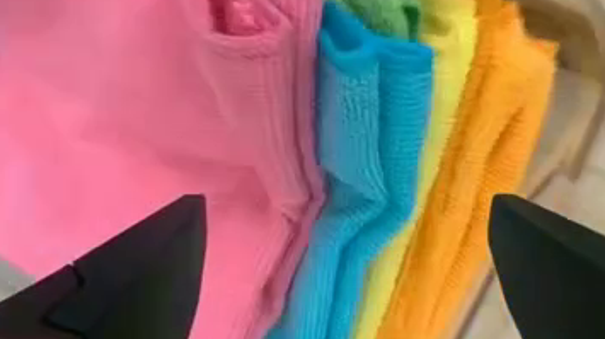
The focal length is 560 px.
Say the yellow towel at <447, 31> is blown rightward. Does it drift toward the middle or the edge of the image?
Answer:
The edge.
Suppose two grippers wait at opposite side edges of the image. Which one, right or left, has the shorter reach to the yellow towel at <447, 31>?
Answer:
Right.
